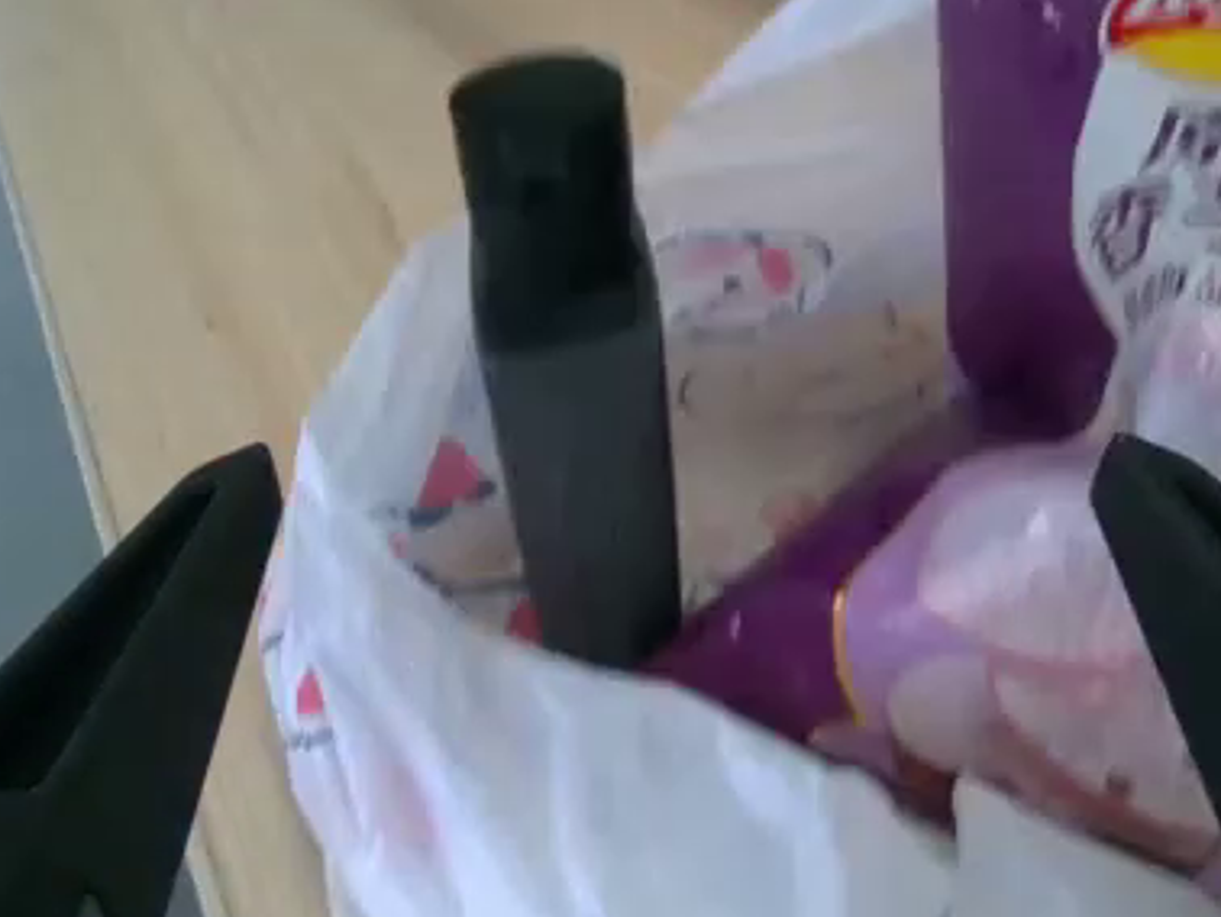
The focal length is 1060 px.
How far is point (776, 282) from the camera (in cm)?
27.5
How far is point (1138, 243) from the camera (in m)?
0.178
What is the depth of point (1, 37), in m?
0.669
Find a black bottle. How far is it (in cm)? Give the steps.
Location: (560, 250)
Edges: (485, 375), (661, 348)
Size in the image = √((661 − 485)² + (375 − 348)²) = 178 px
Actual size ≈ 3.1 cm
Distance = focal length × actual size ÷ size in the image = 1060 × 3.1 ÷ 178 = 18.5 cm
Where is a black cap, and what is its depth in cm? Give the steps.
Location: (537, 111)
Edges: (532, 56), (566, 338)
Size in the image = √((566 − 532)² + (338 − 56)²) = 284 px
Actual size ≈ 4.5 cm
Distance = focal length × actual size ÷ size in the image = 1060 × 4.5 ÷ 284 = 16.8 cm
